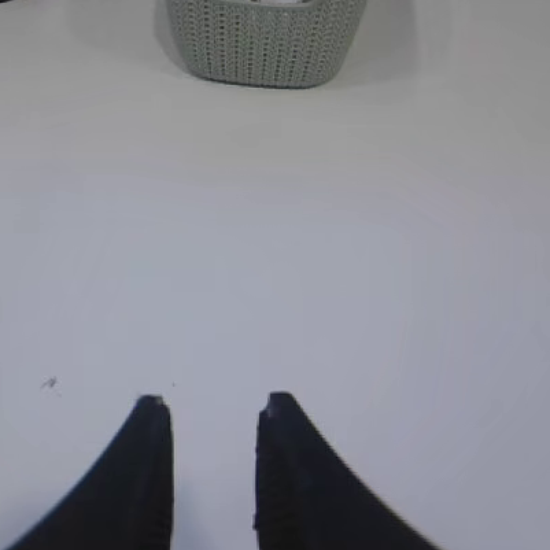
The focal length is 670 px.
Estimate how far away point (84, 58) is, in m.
0.532
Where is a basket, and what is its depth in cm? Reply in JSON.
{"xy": [270, 40], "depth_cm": 46.9}
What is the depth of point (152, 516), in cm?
9.1
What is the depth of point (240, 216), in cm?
43.4
